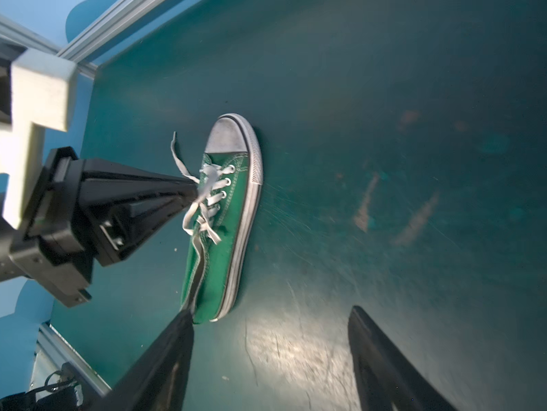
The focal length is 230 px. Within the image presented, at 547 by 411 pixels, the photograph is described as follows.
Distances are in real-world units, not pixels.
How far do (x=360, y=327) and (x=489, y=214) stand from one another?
0.593 ft

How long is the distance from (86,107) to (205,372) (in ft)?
2.503

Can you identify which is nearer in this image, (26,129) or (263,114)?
(26,129)

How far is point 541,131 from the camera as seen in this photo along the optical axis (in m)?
0.182

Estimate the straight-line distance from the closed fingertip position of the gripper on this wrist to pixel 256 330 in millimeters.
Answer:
222

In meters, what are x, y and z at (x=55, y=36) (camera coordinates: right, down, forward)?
(-0.582, -0.419, 0.567)

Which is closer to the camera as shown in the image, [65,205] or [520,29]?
[65,205]

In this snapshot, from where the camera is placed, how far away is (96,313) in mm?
503

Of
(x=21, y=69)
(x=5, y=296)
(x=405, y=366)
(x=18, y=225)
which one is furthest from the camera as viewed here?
(x=5, y=296)

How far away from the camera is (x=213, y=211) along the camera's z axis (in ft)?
0.966

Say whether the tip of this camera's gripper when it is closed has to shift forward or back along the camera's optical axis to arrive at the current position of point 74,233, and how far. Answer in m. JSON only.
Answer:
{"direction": "forward", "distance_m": 0.035}

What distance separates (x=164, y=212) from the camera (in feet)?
0.612

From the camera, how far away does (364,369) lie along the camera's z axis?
8.7 centimetres

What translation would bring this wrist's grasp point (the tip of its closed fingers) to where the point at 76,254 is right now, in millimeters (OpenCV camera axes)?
(-118, -16, 44)

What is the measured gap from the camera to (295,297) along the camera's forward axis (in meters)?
0.273

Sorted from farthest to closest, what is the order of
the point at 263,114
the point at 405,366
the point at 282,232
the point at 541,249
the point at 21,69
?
the point at 263,114
the point at 282,232
the point at 541,249
the point at 21,69
the point at 405,366

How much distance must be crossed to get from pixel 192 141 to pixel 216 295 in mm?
244

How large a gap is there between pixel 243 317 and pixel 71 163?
243 mm

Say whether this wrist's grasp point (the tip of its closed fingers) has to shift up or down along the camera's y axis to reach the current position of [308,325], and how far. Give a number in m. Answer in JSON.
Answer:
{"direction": "down", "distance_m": 0.077}

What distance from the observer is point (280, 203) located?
0.966 feet

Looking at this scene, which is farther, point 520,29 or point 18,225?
point 520,29

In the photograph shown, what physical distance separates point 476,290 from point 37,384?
0.953m

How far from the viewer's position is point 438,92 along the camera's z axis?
21.7cm

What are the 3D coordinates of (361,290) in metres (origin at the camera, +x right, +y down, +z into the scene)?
(0.086, 0.077, 0.238)

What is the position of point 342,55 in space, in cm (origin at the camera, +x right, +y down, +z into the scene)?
(8.1, -16.7, 26.8)

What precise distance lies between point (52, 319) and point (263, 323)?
68.0cm

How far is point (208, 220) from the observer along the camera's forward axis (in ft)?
0.949
